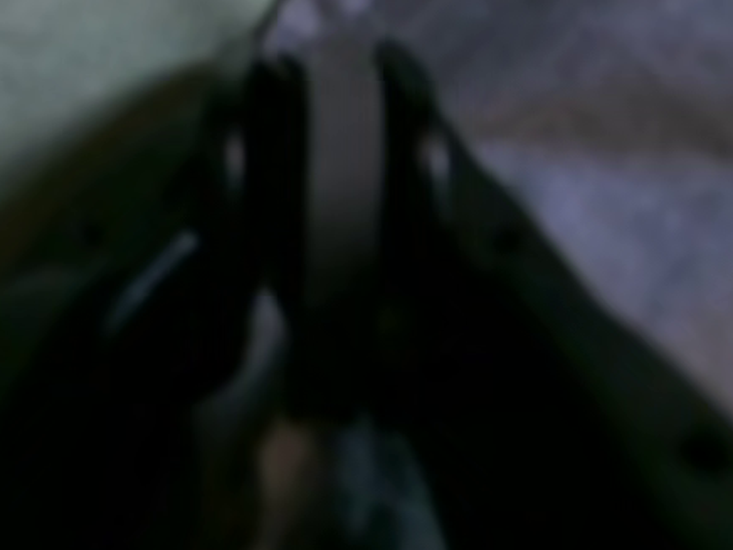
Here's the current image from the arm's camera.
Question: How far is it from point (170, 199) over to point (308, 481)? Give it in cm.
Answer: The segment joining point (170, 199) and point (308, 481) has a length of 4.4 cm.

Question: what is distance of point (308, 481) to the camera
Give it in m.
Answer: Point (308, 481) sits 0.114 m from the camera.

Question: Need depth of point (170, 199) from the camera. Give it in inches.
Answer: Measured from the camera, point (170, 199) is 3.4 in away.

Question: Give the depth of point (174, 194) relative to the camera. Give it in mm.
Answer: In camera coordinates, point (174, 194) has a depth of 86 mm.

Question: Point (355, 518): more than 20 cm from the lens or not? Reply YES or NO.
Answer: NO

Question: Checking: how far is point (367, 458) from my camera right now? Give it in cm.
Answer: Point (367, 458) appears at a camera distance of 11.5 cm.

